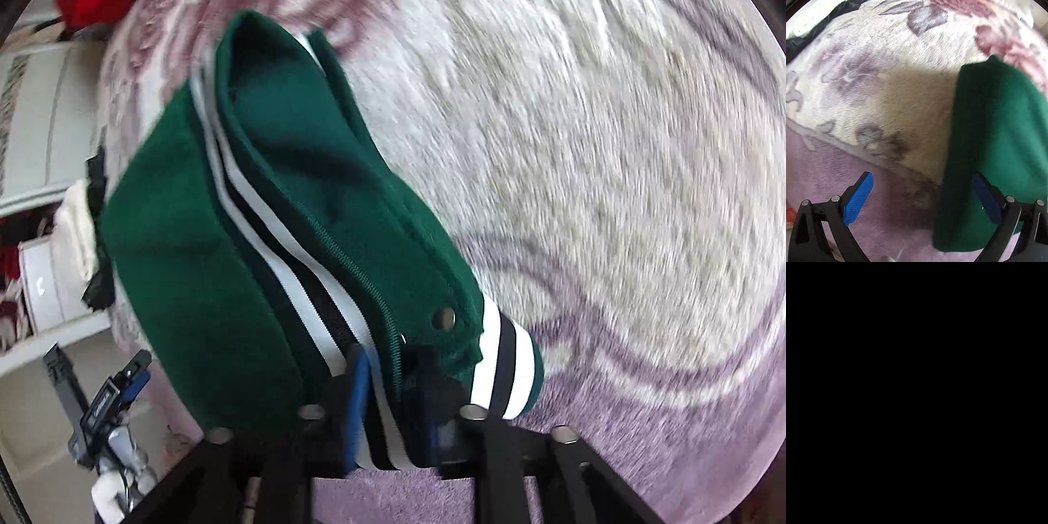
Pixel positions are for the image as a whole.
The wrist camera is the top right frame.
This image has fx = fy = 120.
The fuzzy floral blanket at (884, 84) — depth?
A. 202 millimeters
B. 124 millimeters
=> A.
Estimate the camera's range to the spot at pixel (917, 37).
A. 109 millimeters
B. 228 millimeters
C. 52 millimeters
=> B.
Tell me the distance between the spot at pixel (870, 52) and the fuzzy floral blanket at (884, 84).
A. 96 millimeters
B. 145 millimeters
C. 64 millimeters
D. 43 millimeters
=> A.
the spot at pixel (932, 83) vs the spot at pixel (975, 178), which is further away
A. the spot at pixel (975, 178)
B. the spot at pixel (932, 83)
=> B.
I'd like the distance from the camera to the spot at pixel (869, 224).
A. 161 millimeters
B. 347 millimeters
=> A.
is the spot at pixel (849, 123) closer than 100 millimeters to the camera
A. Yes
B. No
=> B.
